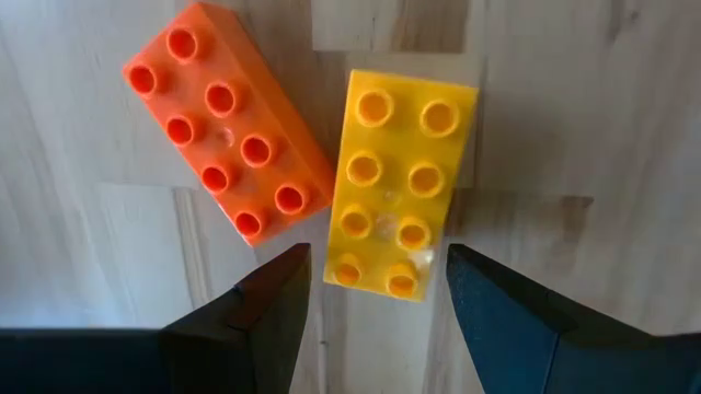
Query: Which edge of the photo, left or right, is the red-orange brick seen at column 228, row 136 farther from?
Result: right
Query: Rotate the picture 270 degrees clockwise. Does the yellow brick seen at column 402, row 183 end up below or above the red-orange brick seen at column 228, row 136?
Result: above
